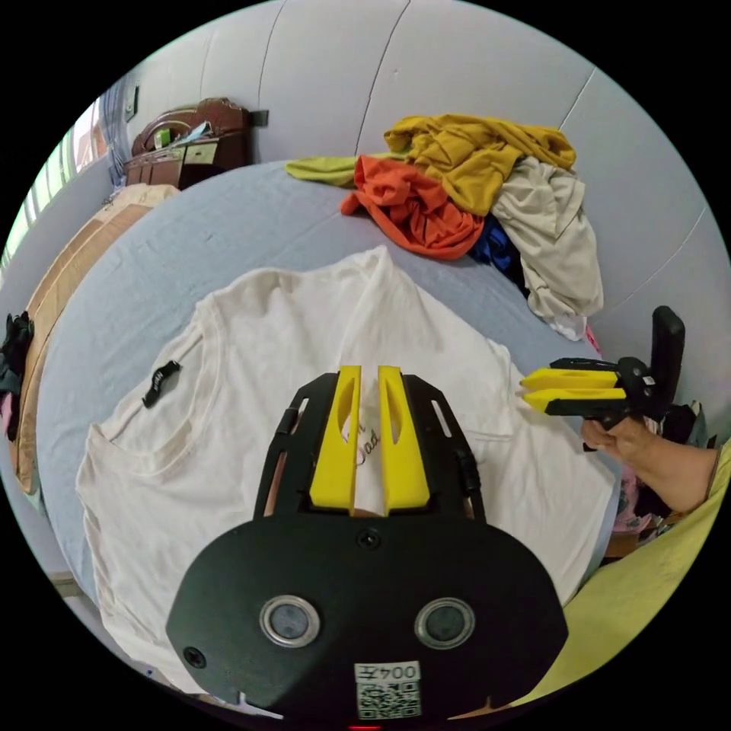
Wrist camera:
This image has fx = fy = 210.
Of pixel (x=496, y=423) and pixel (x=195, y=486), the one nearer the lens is pixel (x=195, y=486).
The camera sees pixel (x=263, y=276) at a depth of 27.8 cm.
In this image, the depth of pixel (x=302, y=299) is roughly 31.0 cm.
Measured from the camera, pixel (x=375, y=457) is 25.0 cm away.
